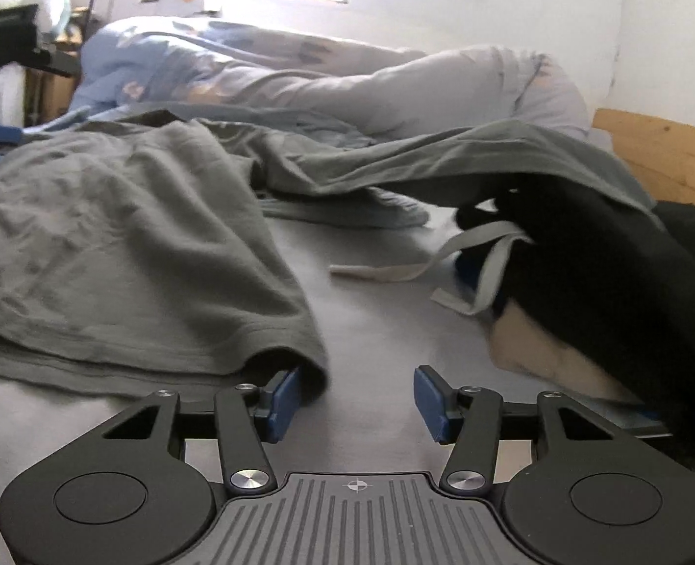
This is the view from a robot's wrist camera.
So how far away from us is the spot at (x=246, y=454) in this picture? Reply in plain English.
Around 6.5 cm.

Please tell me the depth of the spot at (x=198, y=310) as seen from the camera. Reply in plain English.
Maybe 18.9 cm.

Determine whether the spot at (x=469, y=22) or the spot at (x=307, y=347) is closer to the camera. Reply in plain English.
The spot at (x=307, y=347), I think.

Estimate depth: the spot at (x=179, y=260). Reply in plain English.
Roughly 20.6 cm from the viewpoint.

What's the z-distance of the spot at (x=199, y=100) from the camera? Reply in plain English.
It's 65.8 cm away.

